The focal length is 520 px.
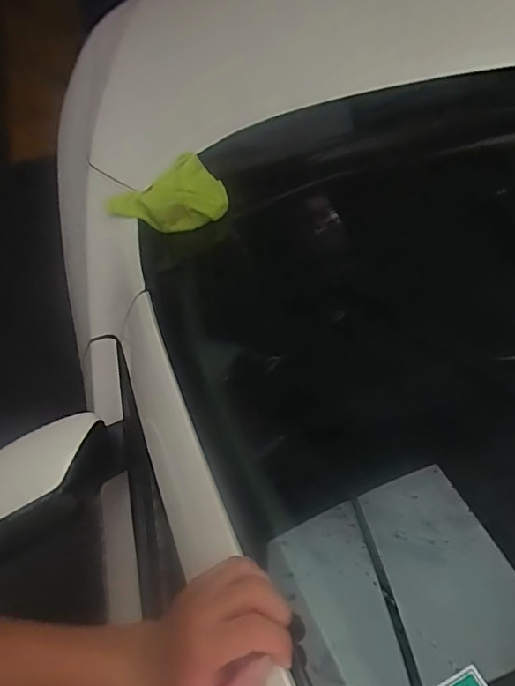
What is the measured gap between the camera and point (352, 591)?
1.306 ft

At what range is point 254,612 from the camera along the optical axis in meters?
0.370

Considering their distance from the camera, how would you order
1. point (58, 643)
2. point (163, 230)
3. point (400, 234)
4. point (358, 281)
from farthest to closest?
point (358, 281), point (400, 234), point (163, 230), point (58, 643)

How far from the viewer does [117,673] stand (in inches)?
15.26

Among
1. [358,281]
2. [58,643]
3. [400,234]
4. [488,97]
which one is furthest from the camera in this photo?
[358,281]

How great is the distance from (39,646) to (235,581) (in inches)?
6.13

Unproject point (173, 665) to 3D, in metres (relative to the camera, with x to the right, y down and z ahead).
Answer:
(-0.061, 0.233, 0.377)

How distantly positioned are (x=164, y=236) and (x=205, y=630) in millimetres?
693

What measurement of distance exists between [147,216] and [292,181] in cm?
31.0

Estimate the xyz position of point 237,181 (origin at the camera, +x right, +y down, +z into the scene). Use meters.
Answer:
(-0.038, -0.313, 1.009)

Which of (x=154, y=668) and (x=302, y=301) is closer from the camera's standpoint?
(x=154, y=668)

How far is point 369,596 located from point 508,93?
1149 millimetres

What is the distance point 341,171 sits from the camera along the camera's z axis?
1064mm

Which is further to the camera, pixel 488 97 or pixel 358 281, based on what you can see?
pixel 358 281

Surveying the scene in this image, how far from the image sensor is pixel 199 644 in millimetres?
371

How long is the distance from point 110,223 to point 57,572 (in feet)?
1.881

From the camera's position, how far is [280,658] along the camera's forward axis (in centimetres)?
36.2

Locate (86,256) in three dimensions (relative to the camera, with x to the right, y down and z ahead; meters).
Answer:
(-0.312, -0.159, 0.953)

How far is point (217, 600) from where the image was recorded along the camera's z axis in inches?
15.02

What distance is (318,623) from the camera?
0.382m

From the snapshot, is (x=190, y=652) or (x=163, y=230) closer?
(x=190, y=652)

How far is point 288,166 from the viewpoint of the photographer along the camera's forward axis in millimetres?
984

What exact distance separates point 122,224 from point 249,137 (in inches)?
13.82
